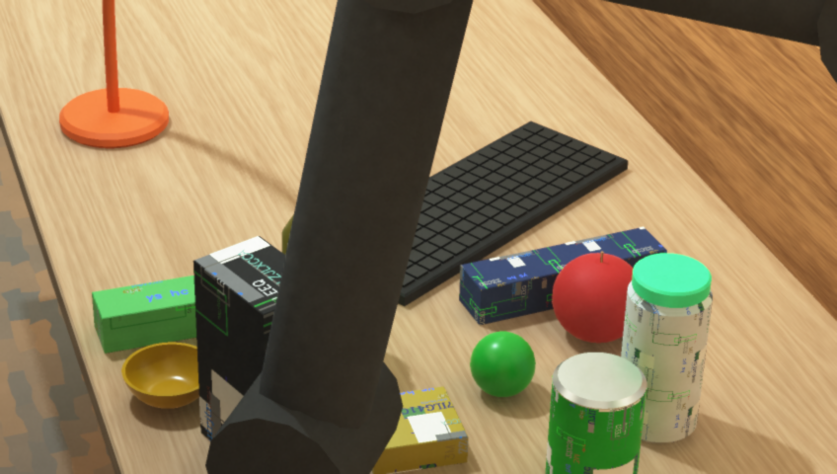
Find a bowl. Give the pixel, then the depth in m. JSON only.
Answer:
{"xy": [163, 374], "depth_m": 1.639}

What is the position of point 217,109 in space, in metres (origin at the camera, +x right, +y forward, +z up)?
(-0.222, 2.081, 0.141)

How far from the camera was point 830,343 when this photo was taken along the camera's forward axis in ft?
5.632

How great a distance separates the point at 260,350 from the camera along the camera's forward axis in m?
1.448

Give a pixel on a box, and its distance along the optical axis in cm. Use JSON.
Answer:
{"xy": [424, 434], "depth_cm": 153.9}

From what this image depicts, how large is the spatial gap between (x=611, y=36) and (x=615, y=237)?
651 mm

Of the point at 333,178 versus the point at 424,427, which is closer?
the point at 333,178

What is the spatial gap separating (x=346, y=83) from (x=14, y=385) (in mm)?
1606

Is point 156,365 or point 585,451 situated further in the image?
point 156,365

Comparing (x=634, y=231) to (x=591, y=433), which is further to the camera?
(x=634, y=231)

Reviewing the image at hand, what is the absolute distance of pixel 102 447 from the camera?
2.540 metres

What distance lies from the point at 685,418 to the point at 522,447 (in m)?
0.138

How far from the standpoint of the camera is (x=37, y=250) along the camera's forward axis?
296.6 centimetres

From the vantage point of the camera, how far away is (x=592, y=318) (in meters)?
1.665

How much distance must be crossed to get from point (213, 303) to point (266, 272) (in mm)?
50

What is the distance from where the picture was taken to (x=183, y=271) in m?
1.795

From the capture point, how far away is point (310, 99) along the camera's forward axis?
2.107 meters

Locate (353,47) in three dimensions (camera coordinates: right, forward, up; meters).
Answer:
(-0.040, 1.155, 0.116)

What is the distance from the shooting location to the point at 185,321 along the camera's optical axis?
1686 millimetres
